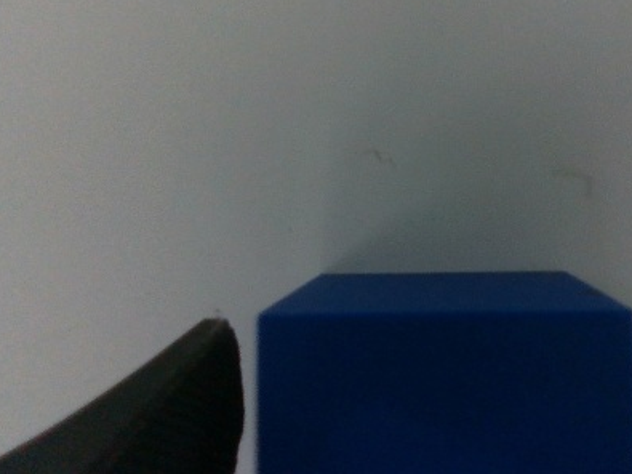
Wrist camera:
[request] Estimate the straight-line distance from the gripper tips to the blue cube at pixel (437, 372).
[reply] 12 millimeters.
